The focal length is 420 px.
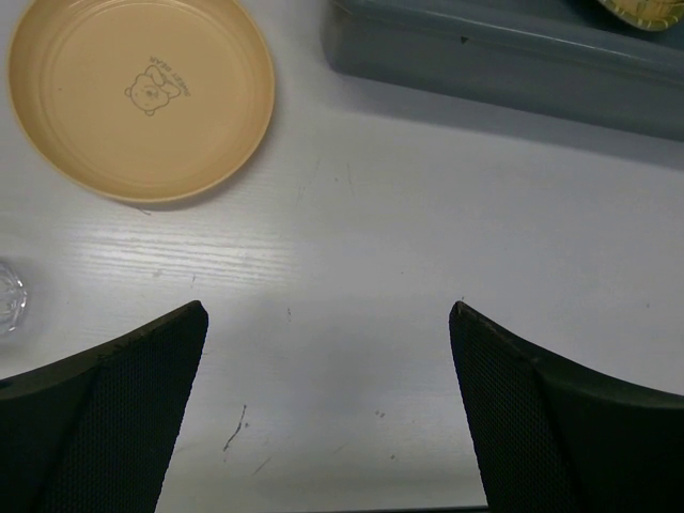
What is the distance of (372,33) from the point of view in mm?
292

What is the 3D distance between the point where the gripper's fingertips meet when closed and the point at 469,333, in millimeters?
51

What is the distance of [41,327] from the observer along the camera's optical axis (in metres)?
0.321

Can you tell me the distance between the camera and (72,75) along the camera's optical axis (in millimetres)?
332

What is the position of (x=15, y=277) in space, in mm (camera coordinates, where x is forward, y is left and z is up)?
(320, 252, -13)

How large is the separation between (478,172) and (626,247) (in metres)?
0.182

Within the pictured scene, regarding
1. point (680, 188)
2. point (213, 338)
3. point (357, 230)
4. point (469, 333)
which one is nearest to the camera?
point (469, 333)

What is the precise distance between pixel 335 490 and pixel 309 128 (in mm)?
315

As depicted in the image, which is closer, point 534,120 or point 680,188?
point 534,120

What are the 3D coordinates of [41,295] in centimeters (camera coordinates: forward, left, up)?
(32.3, 23.4, -2.7)

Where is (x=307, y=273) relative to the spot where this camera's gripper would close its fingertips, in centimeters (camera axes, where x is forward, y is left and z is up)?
(21.5, 2.4, 0.6)

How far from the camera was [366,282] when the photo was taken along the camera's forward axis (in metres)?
0.374

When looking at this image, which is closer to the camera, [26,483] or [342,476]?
[26,483]

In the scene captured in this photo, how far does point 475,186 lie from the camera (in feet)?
1.313

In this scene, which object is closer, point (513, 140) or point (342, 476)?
point (342, 476)

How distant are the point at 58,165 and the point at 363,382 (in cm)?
29.9

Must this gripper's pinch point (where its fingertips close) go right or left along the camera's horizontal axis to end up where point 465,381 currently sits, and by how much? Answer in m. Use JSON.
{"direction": "right", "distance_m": 0.044}

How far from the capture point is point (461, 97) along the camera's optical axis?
0.397 m

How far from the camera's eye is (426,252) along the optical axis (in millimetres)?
387

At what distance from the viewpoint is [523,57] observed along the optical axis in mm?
298

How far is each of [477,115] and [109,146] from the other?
1.077ft

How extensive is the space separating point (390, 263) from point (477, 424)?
26.7 cm

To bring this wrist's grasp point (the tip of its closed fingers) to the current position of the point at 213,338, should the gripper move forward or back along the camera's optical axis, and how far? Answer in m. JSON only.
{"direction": "forward", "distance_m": 0.196}

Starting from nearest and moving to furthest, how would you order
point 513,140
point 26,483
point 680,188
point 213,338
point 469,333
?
point 26,483 → point 469,333 → point 213,338 → point 513,140 → point 680,188

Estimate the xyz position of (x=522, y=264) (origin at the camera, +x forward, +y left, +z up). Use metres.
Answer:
(0.405, -0.174, -0.004)

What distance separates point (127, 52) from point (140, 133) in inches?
2.69

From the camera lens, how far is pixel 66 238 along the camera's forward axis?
32.9 cm
